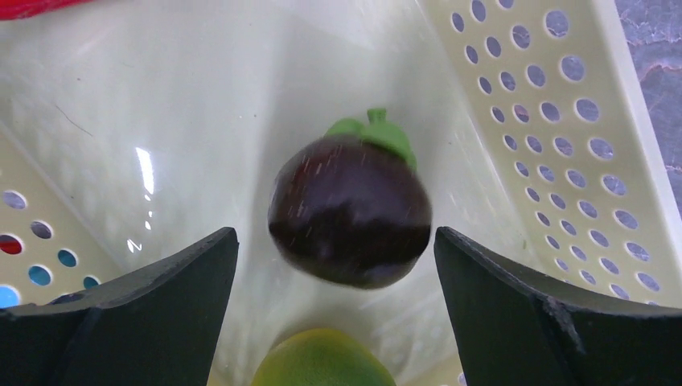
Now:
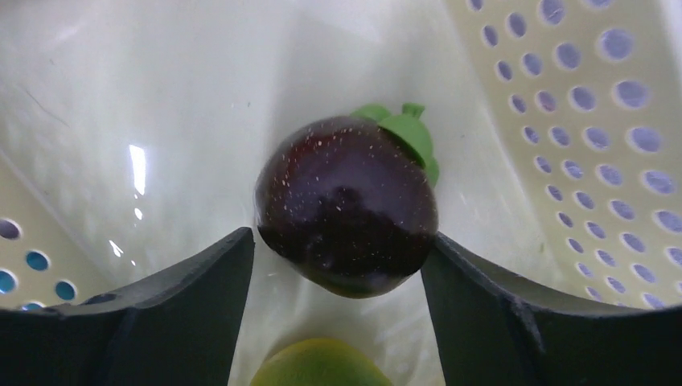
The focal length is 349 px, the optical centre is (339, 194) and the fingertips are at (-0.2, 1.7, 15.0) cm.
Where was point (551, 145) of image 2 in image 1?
[527, 151]
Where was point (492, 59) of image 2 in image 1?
[474, 75]
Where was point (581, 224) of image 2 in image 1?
[556, 223]
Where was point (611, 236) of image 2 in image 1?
[581, 233]
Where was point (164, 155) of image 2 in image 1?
[177, 162]
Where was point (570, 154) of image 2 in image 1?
[543, 160]
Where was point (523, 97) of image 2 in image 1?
[502, 109]
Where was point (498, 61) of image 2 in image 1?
[479, 76]
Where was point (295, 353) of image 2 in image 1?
[299, 341]
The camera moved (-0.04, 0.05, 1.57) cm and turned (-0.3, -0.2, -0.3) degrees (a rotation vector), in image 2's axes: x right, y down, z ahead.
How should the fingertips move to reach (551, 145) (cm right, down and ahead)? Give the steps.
In image 1: (527, 151)
Lens distortion: small
Without the rotation = (527, 151) rotated by (0.3, 0.2, 0.3) degrees = (529, 150)
Disparity in x = 529 − 551 = -22 px
Pixels from centre = 529 − 339 = 190 px
Depth = (focal length × move right − pixels from centre × move ahead) / disparity = (349 × (-0.04) − 190 × 1.57) / (-22) = (-13.96 − 298.3) / (-22) = -312.26 / (-22) = 14.2 cm
Right of the camera = (x − centre x) × depth / focal length = (551 − 339) × 14.2 / 349 = 8.6 cm
Down from the camera = (y − centre y) × depth / focal length = (145 − 194) × 14.2 / 349 = -2.0 cm
Offset = (right, down, depth) − fingertips = (8.6, -2.0, 14.2) − (-0.2, 1.7, 15.0) = (8.8, -3.7, -0.8) cm
Would the fingertips close on that exact spot? no
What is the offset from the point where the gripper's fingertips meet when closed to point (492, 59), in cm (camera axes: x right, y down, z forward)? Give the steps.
In image 1: (474, 75)
Lens distortion: small
Without the rotation = (474, 75) rotated by (0.3, 0.2, 0.3) degrees = (476, 74)
Disparity in x = 476 − 492 = -16 px
Pixels from centre = 476 − 339 = 137 px
Depth = (focal length × move right − pixels from centre × move ahead) / disparity = (349 × (-0.04) − 137 × 1.57) / (-16) = (-13.96 − 215.09) / (-16) = -229.05 / (-16) = 14.3 cm
Right of the camera = (x − centre x) × depth / focal length = (492 − 339) × 14.3 / 349 = 6.3 cm
Down from the camera = (y − centre y) × depth / focal length = (59 − 194) × 14.3 / 349 = -5.5 cm
Offset = (right, down, depth) − fingertips = (6.3, -5.5, 14.3) − (-0.2, 1.7, 15.0) = (6.5, -7.2, -0.7) cm
Would the fingertips close on that exact spot? no
